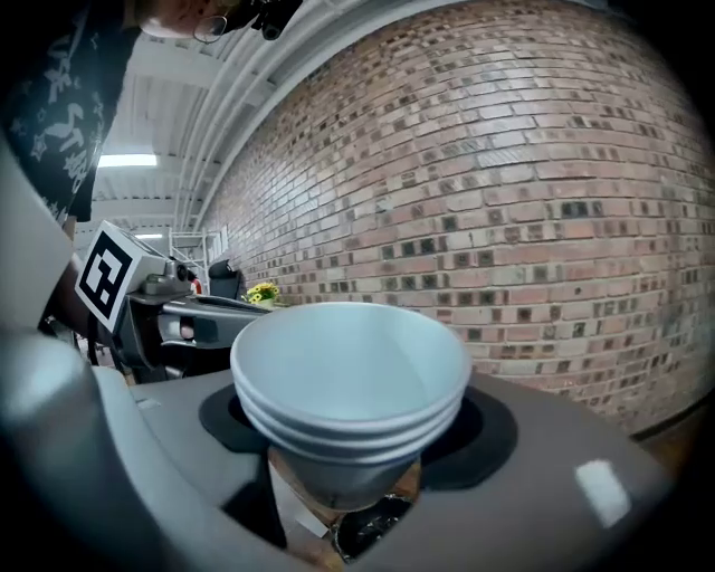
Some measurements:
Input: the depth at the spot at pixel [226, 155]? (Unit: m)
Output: 1.562
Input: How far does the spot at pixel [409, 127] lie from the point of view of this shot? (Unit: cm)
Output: 46.5
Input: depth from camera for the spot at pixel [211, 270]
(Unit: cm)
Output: 135.0
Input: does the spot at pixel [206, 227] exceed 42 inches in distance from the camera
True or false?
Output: True.
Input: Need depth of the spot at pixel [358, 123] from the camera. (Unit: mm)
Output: 568
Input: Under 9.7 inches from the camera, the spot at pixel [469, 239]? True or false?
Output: False.
